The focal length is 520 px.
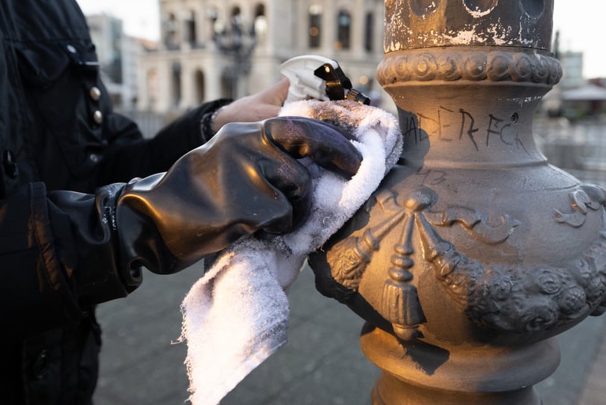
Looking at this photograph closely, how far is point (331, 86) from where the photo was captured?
43.7 inches

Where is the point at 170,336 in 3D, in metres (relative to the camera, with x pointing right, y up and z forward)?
(-0.82, -0.82, 3.23)

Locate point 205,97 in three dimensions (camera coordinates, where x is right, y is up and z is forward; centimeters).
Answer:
(-711, 765, 3839)

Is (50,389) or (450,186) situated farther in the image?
(50,389)

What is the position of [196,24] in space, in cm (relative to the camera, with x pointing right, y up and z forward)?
(-839, 1402, 4145)

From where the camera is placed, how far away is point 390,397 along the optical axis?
1.12 metres

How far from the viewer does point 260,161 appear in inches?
32.7

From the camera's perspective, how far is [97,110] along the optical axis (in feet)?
5.16

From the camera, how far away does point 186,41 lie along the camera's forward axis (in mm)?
41653

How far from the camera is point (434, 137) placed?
1.02 m

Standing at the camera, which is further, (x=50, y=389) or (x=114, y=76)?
(x=114, y=76)

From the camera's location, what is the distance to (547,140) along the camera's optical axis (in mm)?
12005

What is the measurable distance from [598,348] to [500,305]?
2753 millimetres

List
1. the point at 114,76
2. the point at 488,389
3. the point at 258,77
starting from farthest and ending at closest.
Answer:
the point at 114,76, the point at 258,77, the point at 488,389

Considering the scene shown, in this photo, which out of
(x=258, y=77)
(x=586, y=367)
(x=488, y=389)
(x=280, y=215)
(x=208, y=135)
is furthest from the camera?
(x=258, y=77)

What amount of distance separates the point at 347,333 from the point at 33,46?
96.6 inches

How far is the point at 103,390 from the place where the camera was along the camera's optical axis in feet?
8.62

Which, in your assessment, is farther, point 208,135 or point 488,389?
point 208,135

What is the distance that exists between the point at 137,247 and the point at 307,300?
309cm

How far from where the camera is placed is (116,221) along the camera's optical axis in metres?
0.86

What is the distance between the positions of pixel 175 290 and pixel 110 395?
56.8 inches

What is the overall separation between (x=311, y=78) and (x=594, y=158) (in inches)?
466

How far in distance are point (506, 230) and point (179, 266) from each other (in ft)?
1.83
